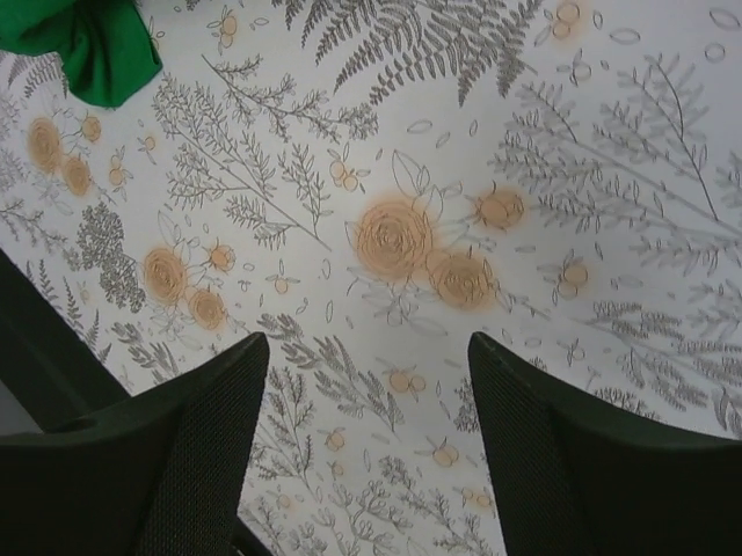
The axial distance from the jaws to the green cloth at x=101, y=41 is 21.9 cm.
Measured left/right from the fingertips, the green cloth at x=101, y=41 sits 17.1 cm to the left.
